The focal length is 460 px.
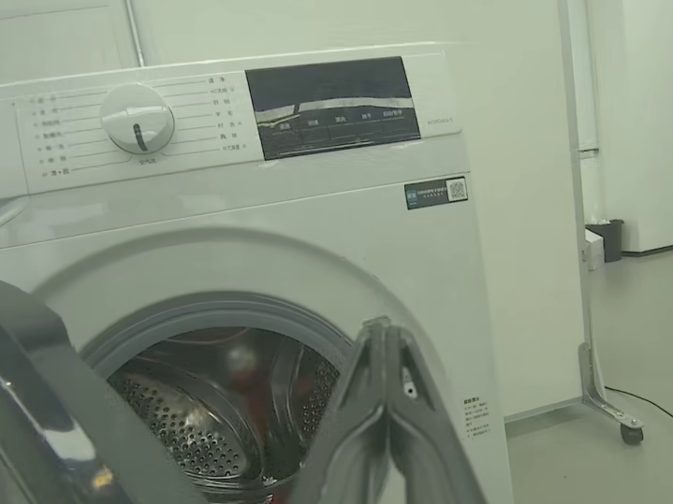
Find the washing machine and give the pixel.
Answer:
(299, 229)

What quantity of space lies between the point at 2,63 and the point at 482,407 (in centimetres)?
98.3

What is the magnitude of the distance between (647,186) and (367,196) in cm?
286.7

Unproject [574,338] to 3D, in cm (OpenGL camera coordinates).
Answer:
(62.0, -22.3, -112.8)

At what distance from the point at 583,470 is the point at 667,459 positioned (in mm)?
203

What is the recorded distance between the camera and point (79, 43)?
88.4cm

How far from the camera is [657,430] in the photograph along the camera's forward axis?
1046 mm

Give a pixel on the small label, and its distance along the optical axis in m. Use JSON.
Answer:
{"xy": [435, 193], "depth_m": 0.437}

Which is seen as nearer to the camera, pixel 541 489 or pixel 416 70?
pixel 416 70

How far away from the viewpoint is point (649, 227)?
8.665 ft

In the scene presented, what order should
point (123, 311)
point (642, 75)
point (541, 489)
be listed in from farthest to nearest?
point (642, 75) > point (541, 489) > point (123, 311)

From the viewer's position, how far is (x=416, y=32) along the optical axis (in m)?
0.99

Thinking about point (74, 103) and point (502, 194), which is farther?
point (502, 194)

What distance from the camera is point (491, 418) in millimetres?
446

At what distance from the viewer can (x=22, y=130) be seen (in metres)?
0.37

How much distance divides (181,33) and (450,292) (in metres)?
0.77

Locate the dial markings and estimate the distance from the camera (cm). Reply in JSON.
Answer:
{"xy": [56, 131], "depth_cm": 37.5}

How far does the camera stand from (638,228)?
262.5 cm

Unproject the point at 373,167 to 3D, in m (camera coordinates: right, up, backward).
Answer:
(0.035, 0.077, -0.428)

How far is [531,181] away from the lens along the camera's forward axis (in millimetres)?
1065
